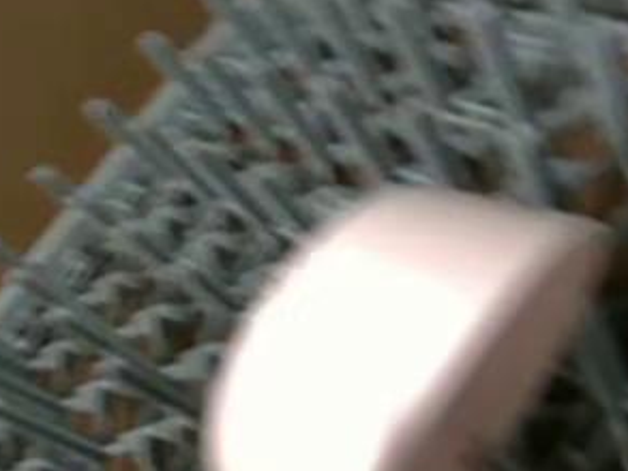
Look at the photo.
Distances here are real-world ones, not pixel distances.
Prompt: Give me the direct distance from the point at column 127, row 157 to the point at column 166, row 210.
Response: 76 mm

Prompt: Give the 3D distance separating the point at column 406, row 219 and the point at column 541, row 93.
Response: 239 mm

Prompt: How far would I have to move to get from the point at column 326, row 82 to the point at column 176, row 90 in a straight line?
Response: 145 mm

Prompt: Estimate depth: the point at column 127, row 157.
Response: 502 mm

